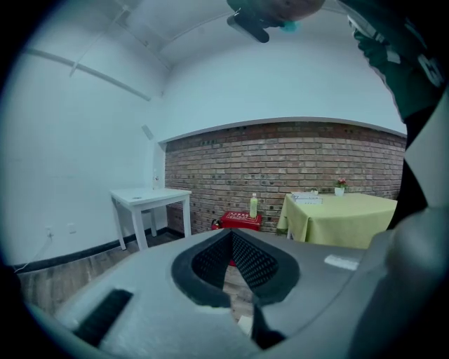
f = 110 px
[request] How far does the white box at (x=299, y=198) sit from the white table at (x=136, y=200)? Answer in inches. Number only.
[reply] 38.8
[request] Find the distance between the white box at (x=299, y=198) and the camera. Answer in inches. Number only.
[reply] 21.8
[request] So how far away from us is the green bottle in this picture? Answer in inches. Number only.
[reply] 35.5
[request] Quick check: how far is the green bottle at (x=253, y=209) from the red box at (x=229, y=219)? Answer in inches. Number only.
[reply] 9.0
